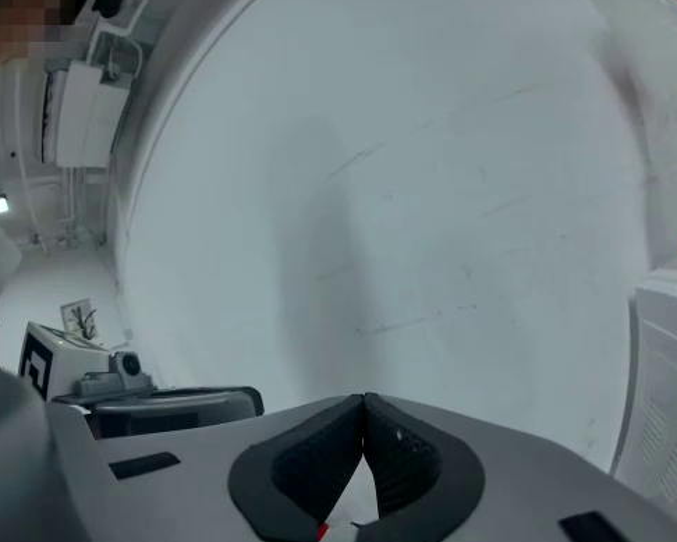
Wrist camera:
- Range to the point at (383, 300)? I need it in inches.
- It's about 13.2 inches away.
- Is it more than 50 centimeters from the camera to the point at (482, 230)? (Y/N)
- N
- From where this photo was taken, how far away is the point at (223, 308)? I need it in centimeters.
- About 57.6 centimeters.
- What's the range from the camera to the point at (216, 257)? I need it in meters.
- 0.560 meters, roughly.
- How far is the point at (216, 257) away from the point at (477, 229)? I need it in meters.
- 0.615 meters or so.
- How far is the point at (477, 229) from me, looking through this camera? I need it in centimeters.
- Looks like 25.3 centimeters.
